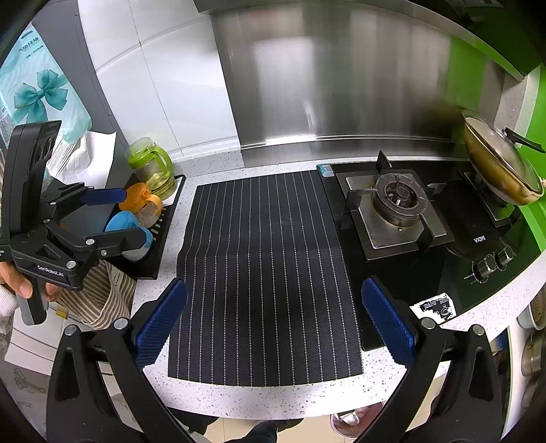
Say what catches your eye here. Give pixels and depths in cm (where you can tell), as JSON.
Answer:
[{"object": "gas hob", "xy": [399, 203], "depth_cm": 35.5}, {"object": "lidded pan", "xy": [501, 166]}, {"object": "green-lidded glass jug", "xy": [153, 166]}, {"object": "black tray", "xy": [168, 218], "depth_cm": 45.2}, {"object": "speckled white counter", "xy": [259, 398], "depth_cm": 21.9}]

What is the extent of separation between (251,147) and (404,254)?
1.337 ft

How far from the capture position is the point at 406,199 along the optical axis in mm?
351

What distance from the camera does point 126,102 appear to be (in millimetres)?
347

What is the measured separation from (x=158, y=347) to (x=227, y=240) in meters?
0.328

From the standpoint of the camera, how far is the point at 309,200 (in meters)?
0.435

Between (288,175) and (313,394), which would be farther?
(288,175)

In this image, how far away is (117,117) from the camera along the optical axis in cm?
37.0

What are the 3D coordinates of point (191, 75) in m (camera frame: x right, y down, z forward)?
(-0.167, -0.300, 0.335)

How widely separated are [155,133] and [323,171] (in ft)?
1.391

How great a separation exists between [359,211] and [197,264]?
1.067ft

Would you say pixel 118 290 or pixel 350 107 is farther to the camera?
pixel 350 107

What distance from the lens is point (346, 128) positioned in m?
0.455

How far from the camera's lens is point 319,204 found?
1.391 ft

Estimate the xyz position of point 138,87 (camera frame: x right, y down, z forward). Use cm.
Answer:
(-29.9, -29.8, 32.7)

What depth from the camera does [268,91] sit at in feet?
1.254

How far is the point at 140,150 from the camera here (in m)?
0.383
